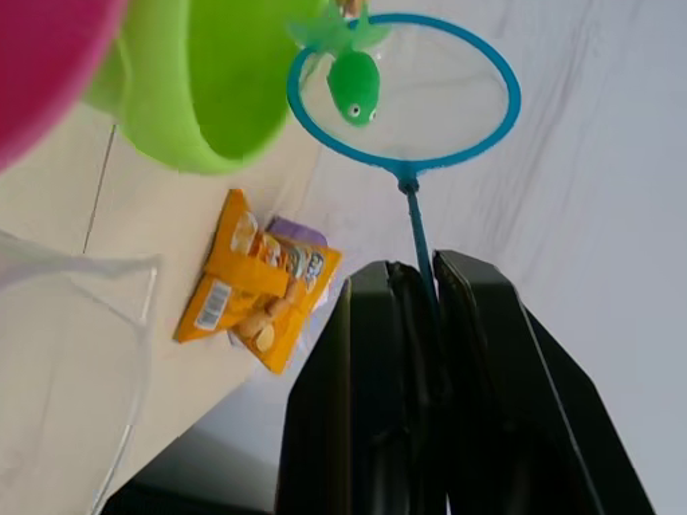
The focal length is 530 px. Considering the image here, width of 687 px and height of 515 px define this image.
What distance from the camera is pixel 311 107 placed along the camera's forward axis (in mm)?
159

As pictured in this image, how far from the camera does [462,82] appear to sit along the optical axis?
0.191 meters

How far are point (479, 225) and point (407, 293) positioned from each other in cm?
61.7

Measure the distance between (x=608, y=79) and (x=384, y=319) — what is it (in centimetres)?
68.4

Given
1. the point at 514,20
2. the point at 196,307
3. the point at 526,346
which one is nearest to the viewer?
the point at 526,346

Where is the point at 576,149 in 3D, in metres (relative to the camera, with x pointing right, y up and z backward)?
(0.288, 0.134, -0.648)

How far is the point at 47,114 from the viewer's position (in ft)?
0.393

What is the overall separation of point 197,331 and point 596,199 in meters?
0.502

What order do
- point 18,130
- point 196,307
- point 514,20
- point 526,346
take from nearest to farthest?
1. point 526,346
2. point 18,130
3. point 196,307
4. point 514,20

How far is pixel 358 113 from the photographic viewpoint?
0.170 metres

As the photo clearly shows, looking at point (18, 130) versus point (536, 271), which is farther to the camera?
point (536, 271)

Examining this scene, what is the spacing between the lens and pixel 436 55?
0.190 meters

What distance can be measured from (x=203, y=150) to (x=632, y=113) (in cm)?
62.5

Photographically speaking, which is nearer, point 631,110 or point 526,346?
point 526,346

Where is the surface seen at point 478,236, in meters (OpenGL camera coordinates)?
(0.173, 0.026, -0.676)

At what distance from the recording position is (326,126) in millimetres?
163

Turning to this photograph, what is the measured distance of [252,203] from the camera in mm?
490

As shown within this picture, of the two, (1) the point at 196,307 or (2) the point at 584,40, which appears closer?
(1) the point at 196,307

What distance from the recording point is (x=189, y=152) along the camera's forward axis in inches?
6.83

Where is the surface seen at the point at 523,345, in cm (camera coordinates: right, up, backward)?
(2.3, -1.1, -6.6)

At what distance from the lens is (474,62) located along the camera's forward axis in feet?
0.644

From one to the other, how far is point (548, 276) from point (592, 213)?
0.095 meters

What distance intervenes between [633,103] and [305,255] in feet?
1.471
